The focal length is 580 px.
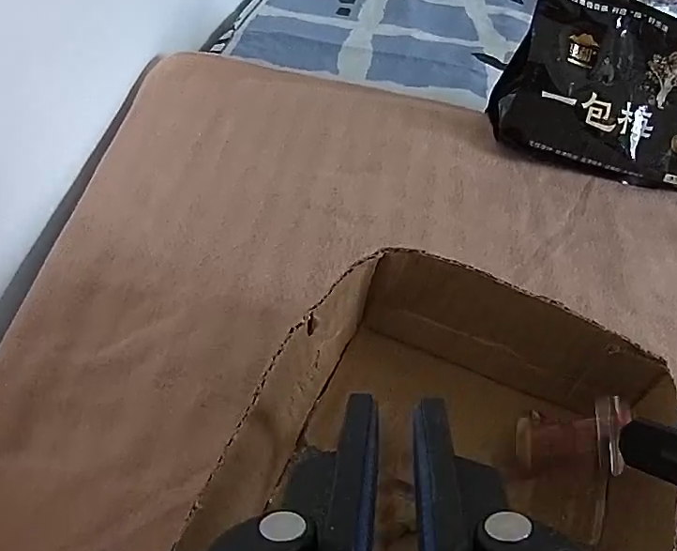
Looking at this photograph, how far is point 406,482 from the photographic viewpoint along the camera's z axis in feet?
0.828

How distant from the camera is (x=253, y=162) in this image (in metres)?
0.403

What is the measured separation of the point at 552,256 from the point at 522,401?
0.130 m

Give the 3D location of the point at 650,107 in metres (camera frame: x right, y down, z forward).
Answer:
(0.259, -0.141, 0.420)

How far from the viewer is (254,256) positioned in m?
0.345

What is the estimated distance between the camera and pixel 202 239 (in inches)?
13.70

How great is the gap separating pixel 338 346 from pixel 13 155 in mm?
217

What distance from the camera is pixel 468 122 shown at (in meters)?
0.475

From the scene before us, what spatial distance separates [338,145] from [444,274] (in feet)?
0.619

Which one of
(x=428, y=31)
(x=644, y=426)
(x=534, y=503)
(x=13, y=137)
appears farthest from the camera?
(x=428, y=31)

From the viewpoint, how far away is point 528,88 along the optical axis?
0.415 m

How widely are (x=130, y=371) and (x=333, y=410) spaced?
10.5 cm

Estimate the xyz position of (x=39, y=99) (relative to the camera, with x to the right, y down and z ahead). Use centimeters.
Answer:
(-18.2, -10.4, 30.5)

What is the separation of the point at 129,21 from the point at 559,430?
406 mm

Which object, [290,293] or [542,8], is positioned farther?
[542,8]

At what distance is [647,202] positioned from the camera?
44.6cm

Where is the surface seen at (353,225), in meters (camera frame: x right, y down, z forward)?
(0.010, -0.032, 0.375)

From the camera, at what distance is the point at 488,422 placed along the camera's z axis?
0.922 ft

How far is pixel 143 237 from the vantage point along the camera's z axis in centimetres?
34.3

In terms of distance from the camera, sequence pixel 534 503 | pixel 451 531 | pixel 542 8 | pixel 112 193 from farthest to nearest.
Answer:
pixel 542 8 → pixel 112 193 → pixel 534 503 → pixel 451 531

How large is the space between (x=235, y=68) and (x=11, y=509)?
14.97 inches

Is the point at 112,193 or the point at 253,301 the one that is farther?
the point at 112,193

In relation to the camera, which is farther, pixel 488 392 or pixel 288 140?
pixel 288 140
